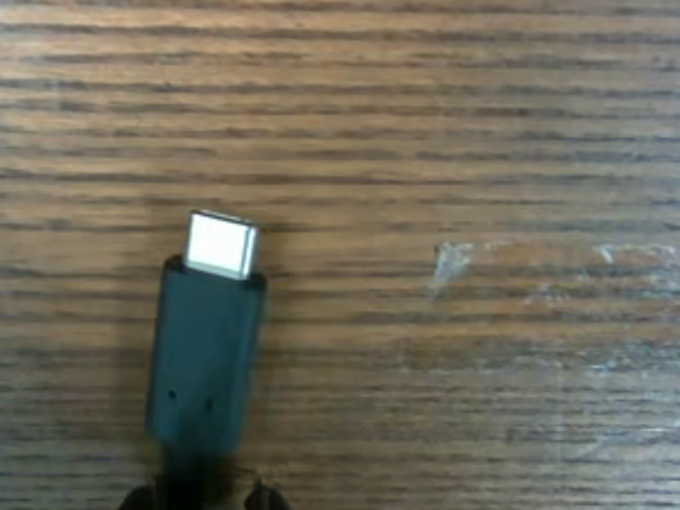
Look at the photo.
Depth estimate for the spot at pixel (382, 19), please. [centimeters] Roughly 8.6 cm
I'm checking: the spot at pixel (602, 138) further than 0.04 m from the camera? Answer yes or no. Yes
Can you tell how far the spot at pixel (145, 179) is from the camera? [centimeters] Roughly 8.7 cm
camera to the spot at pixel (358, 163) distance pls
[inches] Roughly 3.6 in
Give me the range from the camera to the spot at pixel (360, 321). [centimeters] Roughly 9.7 cm
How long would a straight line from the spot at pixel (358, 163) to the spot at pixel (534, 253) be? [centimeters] Roughly 2.6 cm
